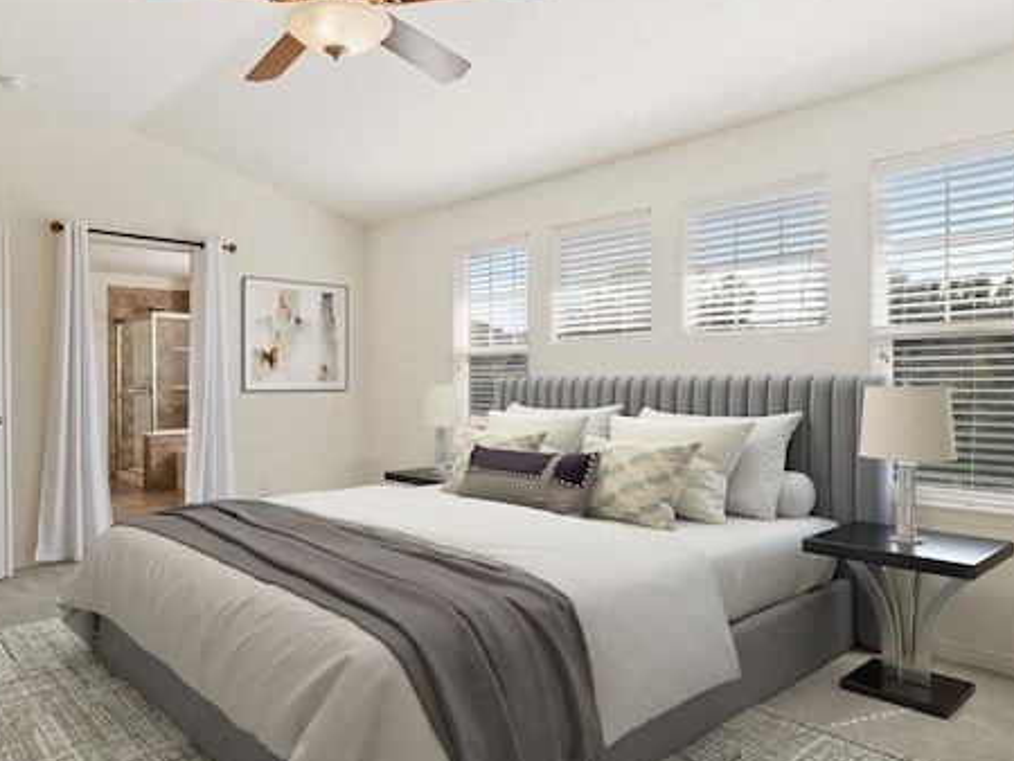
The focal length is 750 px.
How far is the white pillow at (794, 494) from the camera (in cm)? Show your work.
Endpoints: (796, 471), (796, 518)
Actual size ~ 21.5 cm
Apparent size = 518 - 471 = 47 px
Distance from the camera = focal length * actual size / apparent size = 750 * 21.5 / 47 = 343.1 cm
